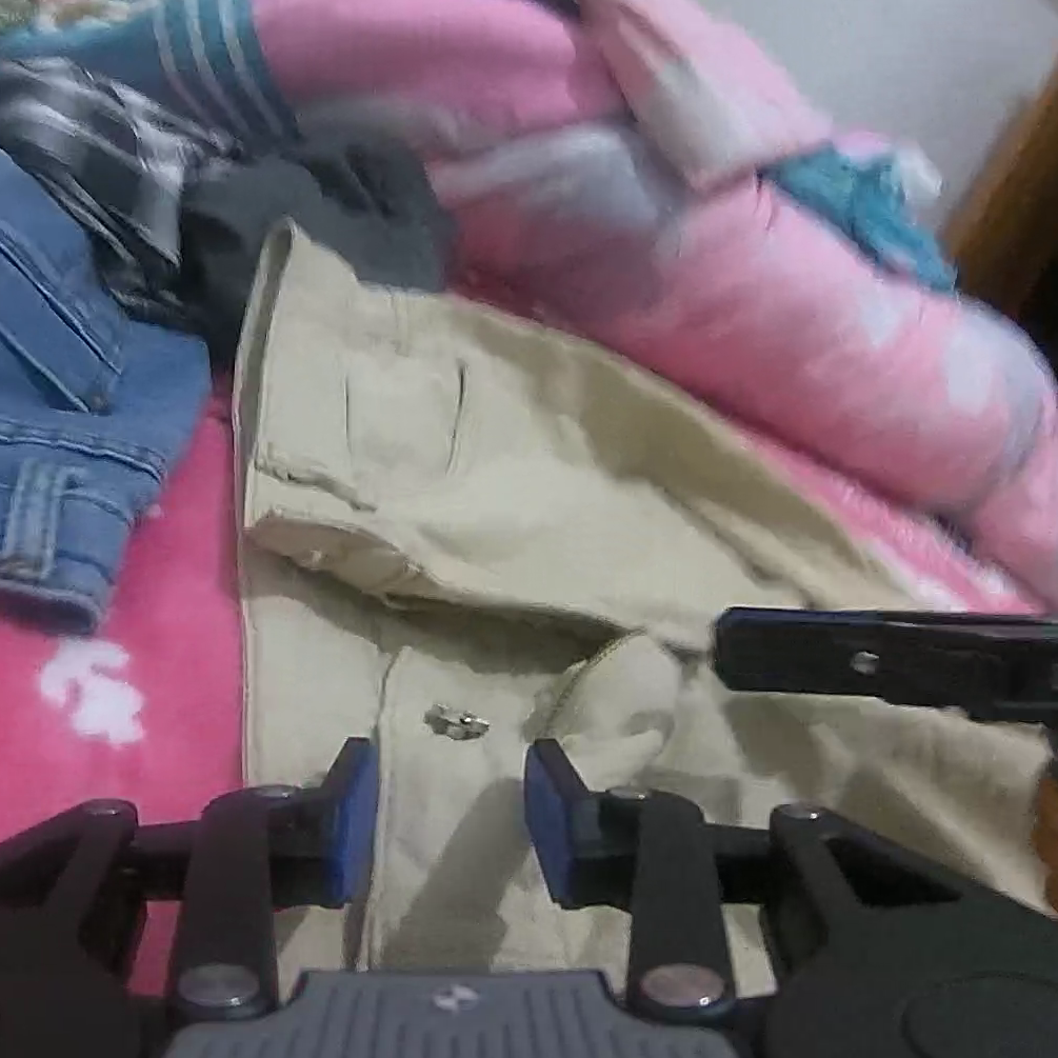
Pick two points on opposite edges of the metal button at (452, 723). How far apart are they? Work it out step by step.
True size ≈ 1.6 cm
Opposite edges: (423, 716), (488, 732)
Size in pixels = √((488 - 423)² + (732 - 716)²) = 67 px
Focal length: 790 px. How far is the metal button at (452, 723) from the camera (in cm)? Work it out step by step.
Depth = focal length × true size / size in pixels = 790 × 1.6 / 67 = 18.9 cm
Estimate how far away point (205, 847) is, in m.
0.084
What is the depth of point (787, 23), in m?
1.877
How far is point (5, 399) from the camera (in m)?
0.212
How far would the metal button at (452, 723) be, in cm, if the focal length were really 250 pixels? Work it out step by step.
Depth = focal length × true size / size in pixels = 250 × 1.6 / 67 = 6.0 cm
